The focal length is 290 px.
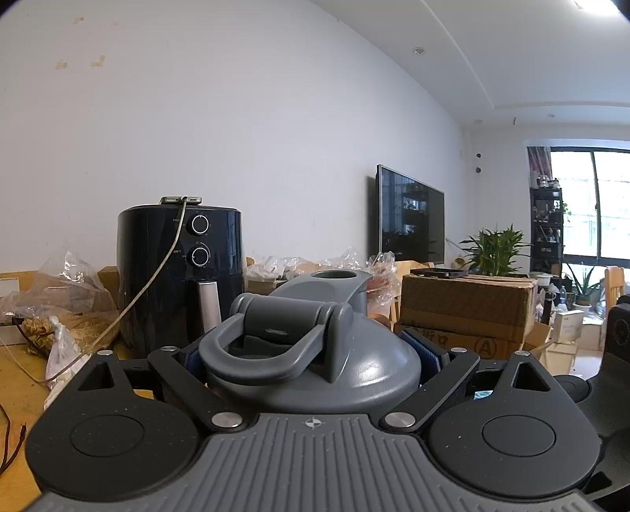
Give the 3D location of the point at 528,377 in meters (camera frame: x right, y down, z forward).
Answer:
(0.072, 0.037, 0.073)

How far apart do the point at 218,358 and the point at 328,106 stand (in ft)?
4.923

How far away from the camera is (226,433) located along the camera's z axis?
58 millimetres

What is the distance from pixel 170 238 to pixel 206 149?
607 millimetres

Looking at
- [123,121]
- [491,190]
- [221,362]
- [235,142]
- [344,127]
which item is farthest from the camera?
[491,190]

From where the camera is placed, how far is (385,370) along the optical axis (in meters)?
0.086

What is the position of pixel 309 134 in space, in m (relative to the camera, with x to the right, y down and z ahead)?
(-0.016, -0.603, 1.249)

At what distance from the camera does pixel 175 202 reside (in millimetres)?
466

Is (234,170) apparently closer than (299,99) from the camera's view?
Yes

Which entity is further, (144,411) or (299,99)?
(299,99)

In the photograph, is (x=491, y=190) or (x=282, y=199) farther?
(x=491, y=190)

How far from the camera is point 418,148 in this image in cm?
197.9

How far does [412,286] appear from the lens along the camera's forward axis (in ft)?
1.639

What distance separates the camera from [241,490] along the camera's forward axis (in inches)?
1.58

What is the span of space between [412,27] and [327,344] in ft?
6.915

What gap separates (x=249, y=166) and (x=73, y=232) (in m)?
0.680

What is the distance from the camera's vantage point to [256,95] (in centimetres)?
103.8

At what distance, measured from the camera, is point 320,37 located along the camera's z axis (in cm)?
124.4

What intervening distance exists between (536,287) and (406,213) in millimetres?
1400

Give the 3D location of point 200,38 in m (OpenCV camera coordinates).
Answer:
(-0.439, -0.888, 0.822)

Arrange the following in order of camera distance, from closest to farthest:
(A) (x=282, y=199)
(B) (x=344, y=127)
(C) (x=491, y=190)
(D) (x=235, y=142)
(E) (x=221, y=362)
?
(E) (x=221, y=362)
(D) (x=235, y=142)
(A) (x=282, y=199)
(B) (x=344, y=127)
(C) (x=491, y=190)

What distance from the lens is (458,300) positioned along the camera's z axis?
0.430 meters

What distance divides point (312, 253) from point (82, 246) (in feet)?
3.084
